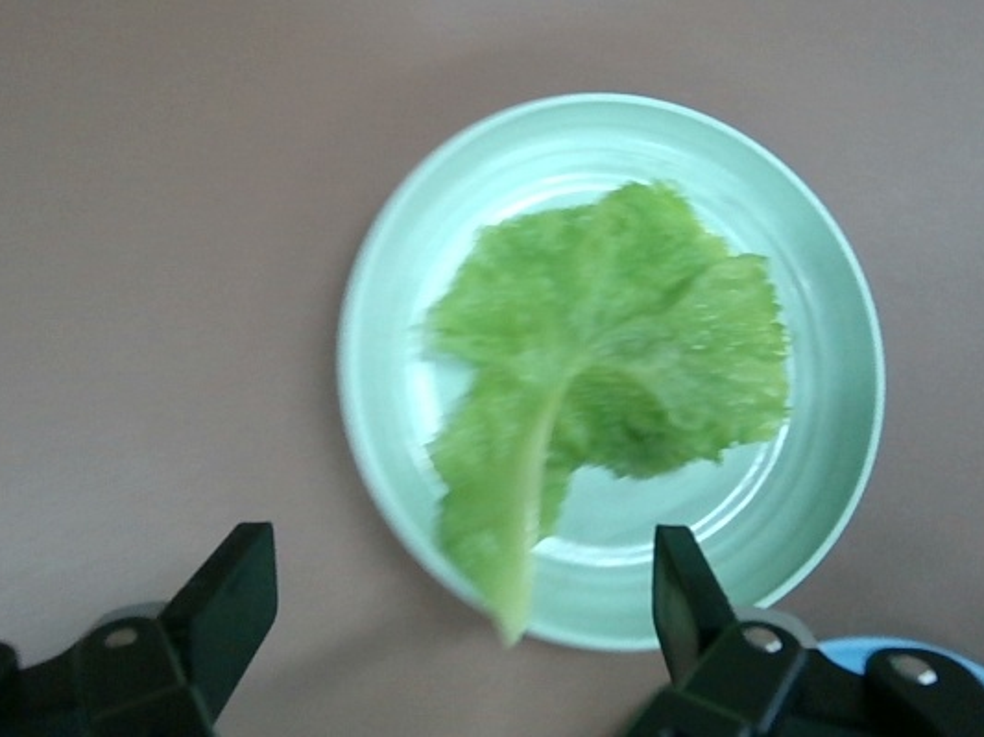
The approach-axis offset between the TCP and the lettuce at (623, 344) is 9.7 cm.
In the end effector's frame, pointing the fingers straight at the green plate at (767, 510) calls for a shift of 10.7 cm to the right and 2.5 cm down.
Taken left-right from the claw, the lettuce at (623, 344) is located 5.1 cm to the right.
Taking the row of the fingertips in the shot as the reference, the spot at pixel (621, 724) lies below it.
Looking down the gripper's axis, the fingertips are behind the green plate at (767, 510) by 10.2 cm.
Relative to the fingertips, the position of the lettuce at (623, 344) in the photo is higher.
